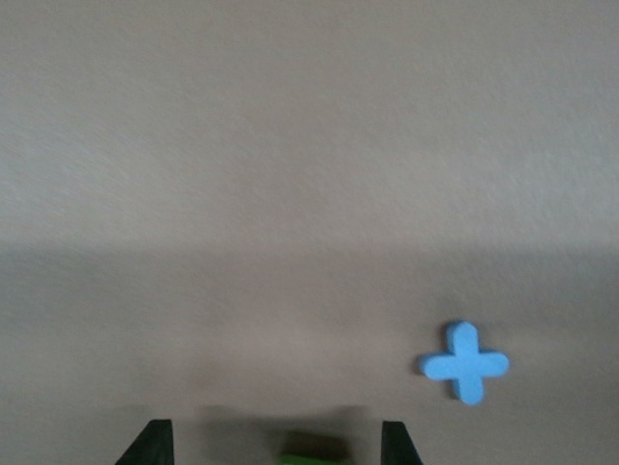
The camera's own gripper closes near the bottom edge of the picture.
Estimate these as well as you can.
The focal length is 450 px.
<question>How far is the blue cross from my fingertips?
(1) 23.9 cm (2) 7.4 cm (3) 13.3 cm (4) 43.0 cm</question>
<answer>(2) 7.4 cm</answer>
